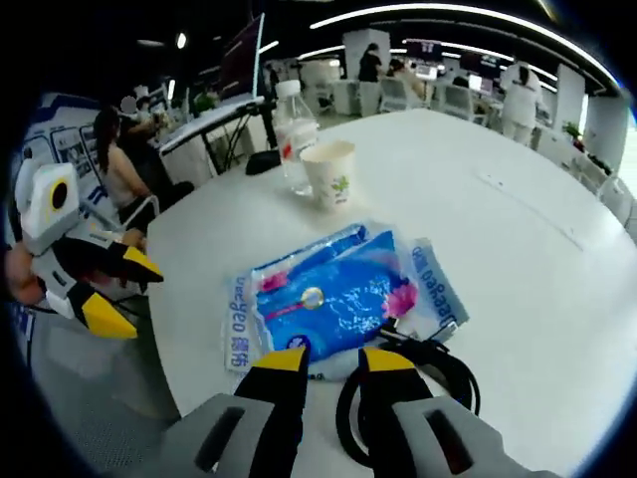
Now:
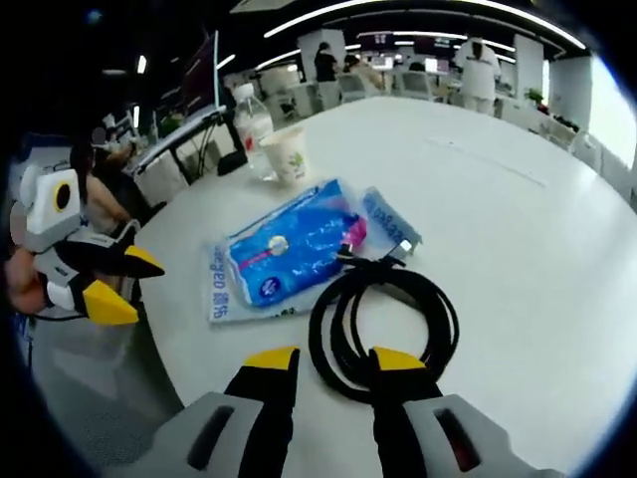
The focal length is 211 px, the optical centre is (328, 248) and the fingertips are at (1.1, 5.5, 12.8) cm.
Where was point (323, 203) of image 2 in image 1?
[371, 255]
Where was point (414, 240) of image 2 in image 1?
[461, 320]
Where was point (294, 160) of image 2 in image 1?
[338, 184]
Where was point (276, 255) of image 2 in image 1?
[308, 309]
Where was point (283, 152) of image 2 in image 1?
[327, 173]
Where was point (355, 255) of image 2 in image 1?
[400, 330]
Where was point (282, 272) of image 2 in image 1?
[313, 332]
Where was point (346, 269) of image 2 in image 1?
[385, 338]
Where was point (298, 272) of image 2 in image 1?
[331, 335]
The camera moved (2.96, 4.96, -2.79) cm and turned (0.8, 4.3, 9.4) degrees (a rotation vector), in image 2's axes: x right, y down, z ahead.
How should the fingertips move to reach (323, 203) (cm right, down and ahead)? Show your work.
Match in image 1: (371, 255)
Lens distortion: small
Corrected for the turn = (371, 255) rotated by (-0.8, -4.3, -9.4) degrees = (356, 252)
Disparity in y = 252 - 203 = 49 px
Pixels from centre = 252 - 248 = 4 px
Depth = (focal length × move down - pixels from centre × move ahead) / disparity = (211 × 4.96 - 4 × (-2.79)) / 49 = (1046.56 - (-11.16)) / 49 = 1057.72 / 49 = 21.6 cm
Right of the camera = (x - centre x) × depth / focal length = (323 - 328) × 21.6 / 211 = -0.5 cm
Down from the camera = (y - centre y) × depth / focal length = (203 - 248) × 21.6 / 211 = -4.6 cm
Offset = (right, down, depth) - fingertips = (-0.5, -4.6, 21.6) - (1.1, 5.5, 12.8) = (-1.6, -10.1, 8.8) cm
If I closed now, would that point be between the fingertips? no
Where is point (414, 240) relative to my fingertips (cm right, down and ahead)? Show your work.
Match in image 1: (461, 320)
Lens distortion: too large to triangulate
Depth ≈ 17.4 cm
Right of the camera ≈ 7.5 cm
Down from the camera ≈ -0.7 cm
Offset = (right, down, depth) - fingertips = (7.5, -0.7, 17.4) - (1.1, 5.5, 12.8) = (6.4, -6.2, 4.6) cm
If I closed now, would that point be between the fingertips? no
